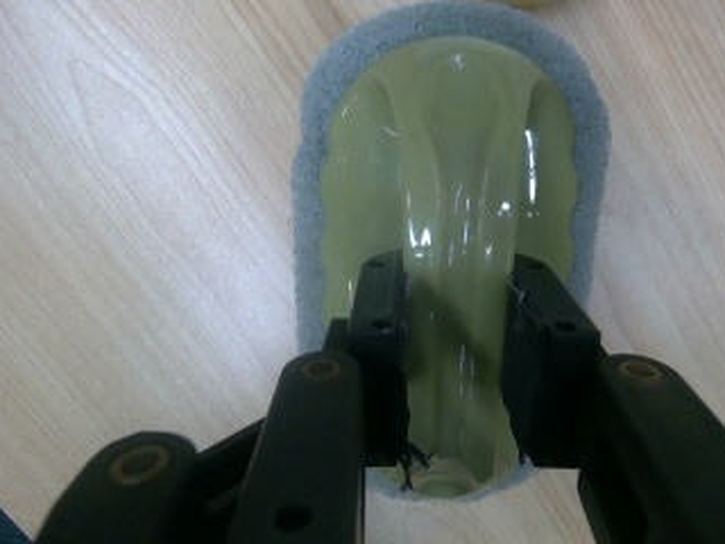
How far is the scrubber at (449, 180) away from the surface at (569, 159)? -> 4 centimeters
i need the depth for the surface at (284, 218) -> 18 centimeters
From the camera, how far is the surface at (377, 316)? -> 8 centimeters
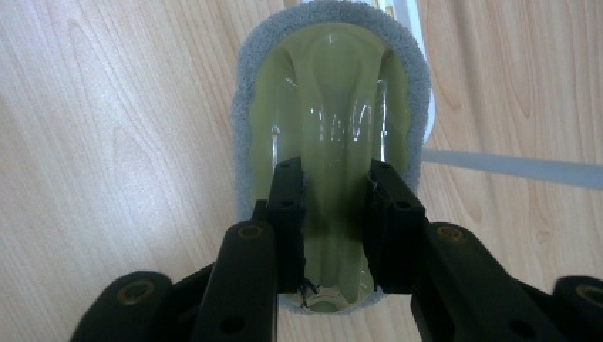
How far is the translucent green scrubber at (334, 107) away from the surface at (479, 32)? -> 20 centimeters
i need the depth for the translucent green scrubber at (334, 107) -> 9 centimeters
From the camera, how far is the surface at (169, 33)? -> 18 centimeters
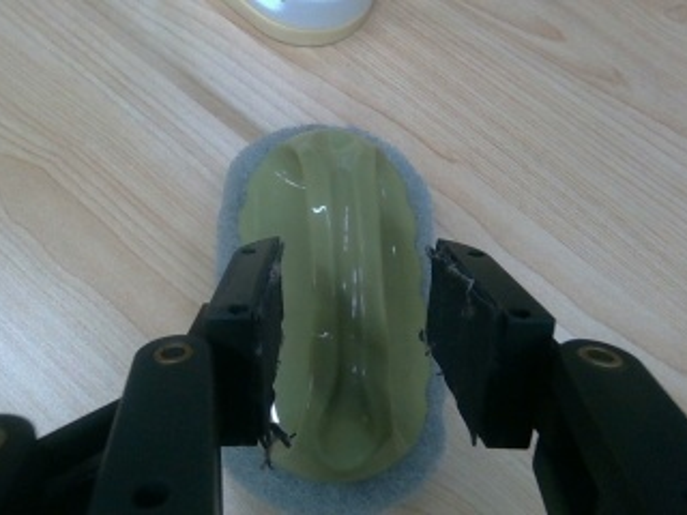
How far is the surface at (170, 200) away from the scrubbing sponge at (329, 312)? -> 9 centimeters
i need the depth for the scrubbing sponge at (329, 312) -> 14 centimeters
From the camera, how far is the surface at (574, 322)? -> 20 centimeters
